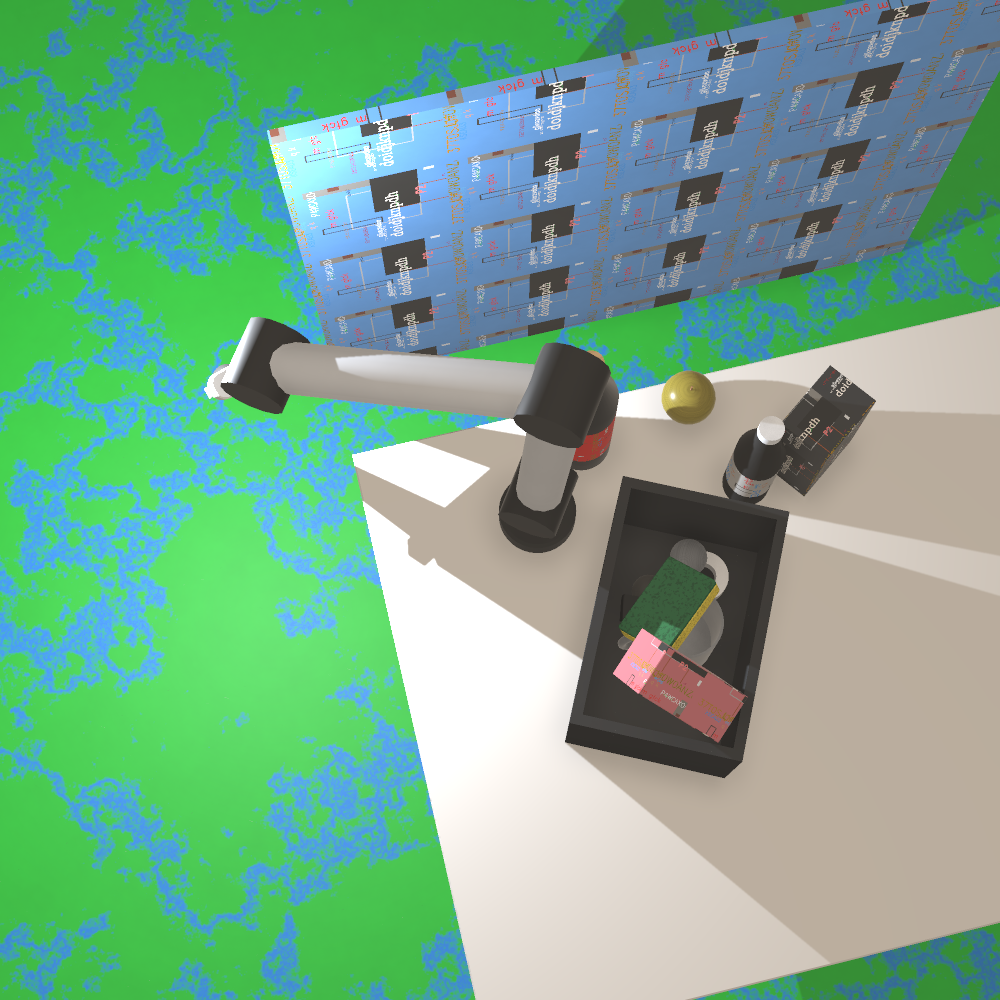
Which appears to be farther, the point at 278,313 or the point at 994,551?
the point at 278,313

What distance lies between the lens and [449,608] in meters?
2.207

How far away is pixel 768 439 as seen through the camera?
2022mm

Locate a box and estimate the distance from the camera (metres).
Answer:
(821, 428), 2.093 metres

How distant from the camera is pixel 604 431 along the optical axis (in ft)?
6.952

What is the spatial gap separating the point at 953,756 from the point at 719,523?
409mm

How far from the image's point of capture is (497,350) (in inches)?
118.39

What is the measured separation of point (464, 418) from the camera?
2.975 m

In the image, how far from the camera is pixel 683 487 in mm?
2247

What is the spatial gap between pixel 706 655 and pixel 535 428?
1.585 ft

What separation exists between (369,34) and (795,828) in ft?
5.643

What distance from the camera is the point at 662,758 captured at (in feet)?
6.907

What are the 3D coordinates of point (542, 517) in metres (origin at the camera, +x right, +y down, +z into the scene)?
(0.051, 0.021, 2.100)

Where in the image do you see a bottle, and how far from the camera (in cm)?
[755,462], 208.9 cm

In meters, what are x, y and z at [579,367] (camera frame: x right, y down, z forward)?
(0.078, -0.130, 1.723)

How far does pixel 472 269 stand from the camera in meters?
2.675

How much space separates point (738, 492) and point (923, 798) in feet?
1.431

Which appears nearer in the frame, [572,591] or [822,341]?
[572,591]

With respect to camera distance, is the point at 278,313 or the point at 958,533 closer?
the point at 958,533
